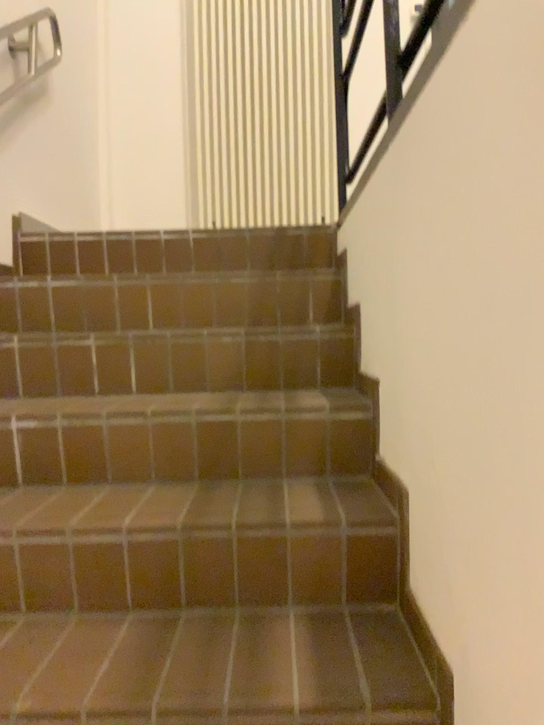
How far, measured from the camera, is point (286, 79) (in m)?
3.28

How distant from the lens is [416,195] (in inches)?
40.2

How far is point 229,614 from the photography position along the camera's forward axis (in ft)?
3.82

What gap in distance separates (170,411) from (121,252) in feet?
3.40

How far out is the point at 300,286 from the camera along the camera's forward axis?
2004mm

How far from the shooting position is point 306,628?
1101mm

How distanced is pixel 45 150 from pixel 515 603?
8.09 feet

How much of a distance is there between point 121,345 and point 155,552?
0.84 meters

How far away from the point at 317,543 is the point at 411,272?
54 centimetres

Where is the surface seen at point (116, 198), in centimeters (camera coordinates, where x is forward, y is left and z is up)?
(341, 87, 88)

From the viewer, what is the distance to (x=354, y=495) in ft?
4.50

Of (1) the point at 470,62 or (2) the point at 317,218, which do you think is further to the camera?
(2) the point at 317,218

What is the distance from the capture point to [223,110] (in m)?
3.33

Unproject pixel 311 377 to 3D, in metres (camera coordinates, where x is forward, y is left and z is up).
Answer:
(1.71, -0.11, -0.06)

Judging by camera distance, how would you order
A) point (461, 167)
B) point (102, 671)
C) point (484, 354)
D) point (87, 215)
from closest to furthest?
1. point (484, 354)
2. point (461, 167)
3. point (102, 671)
4. point (87, 215)

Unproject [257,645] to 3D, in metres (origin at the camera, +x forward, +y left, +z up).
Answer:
(1.04, 0.02, -0.50)

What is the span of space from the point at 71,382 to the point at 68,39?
1945 mm

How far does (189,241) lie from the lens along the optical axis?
2326 mm

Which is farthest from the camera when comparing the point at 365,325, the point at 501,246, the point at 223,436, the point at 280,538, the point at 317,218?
the point at 317,218

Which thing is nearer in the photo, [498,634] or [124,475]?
[498,634]

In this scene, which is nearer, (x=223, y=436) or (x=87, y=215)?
(x=223, y=436)

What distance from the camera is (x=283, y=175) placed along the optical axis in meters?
3.31

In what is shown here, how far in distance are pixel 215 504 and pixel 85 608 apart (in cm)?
32
